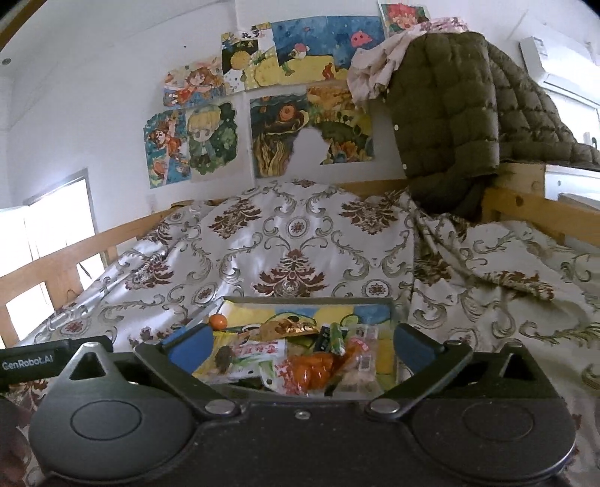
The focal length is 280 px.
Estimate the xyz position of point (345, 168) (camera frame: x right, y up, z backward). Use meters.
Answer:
(0.180, 0.393, -1.171)

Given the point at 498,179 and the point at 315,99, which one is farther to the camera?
the point at 315,99

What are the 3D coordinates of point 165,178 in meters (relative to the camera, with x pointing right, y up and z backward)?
(-0.687, 0.392, -1.227)

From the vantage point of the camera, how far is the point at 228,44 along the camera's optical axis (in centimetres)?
100.8

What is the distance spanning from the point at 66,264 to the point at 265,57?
1.135m

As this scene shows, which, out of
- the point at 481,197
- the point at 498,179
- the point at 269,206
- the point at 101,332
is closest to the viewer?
the point at 101,332

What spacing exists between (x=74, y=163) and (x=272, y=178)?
1303 millimetres

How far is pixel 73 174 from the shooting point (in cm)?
124.1

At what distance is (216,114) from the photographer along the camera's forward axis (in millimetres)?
1125

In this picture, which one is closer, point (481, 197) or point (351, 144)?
point (481, 197)

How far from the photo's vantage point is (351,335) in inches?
15.65

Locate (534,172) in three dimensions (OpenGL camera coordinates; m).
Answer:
(0.512, 0.190, -0.445)

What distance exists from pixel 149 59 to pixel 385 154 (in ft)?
4.330

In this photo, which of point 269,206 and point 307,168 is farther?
point 307,168

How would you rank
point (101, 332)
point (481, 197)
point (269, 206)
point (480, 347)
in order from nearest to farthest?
point (480, 347) < point (101, 332) < point (481, 197) < point (269, 206)

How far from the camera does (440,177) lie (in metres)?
0.747

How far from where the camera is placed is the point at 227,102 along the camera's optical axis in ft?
3.624

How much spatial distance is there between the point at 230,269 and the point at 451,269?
509 millimetres

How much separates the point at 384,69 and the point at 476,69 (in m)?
0.343

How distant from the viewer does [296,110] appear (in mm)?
1106

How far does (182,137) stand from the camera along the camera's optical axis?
1.163 m

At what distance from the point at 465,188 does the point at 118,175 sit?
1585mm

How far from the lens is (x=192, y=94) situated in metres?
1.090
